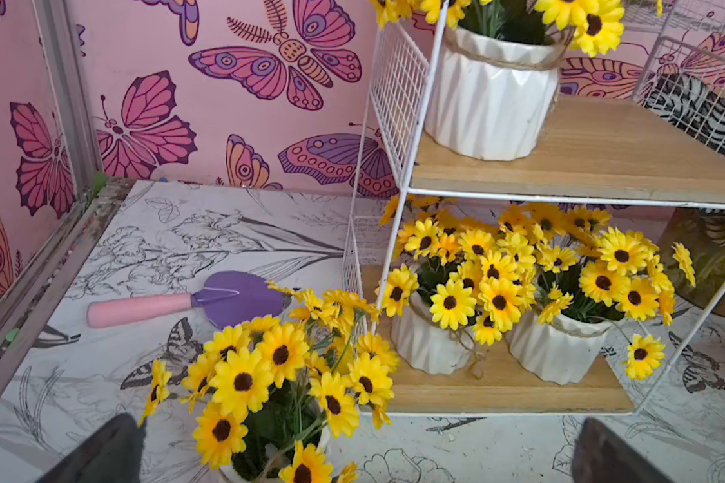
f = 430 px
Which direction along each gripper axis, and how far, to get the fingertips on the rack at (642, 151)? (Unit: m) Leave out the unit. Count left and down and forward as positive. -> [-0.241, +0.046, +0.279]
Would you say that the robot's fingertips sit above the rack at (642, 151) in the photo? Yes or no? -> no
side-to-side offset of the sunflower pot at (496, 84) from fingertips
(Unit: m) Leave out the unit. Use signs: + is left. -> -0.094
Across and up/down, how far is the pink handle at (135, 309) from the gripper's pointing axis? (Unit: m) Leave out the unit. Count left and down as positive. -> [+0.237, +0.223]
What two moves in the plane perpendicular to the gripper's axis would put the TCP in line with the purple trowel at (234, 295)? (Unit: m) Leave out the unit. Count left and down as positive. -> [+0.139, +0.226]
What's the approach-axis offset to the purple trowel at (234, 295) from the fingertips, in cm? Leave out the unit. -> 32.4
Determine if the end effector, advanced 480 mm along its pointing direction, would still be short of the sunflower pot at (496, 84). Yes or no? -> no
